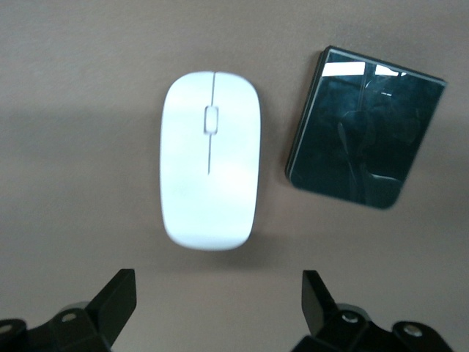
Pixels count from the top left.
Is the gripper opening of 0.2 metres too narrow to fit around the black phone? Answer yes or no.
no
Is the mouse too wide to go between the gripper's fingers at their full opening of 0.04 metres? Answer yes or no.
yes
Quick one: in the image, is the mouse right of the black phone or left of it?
left
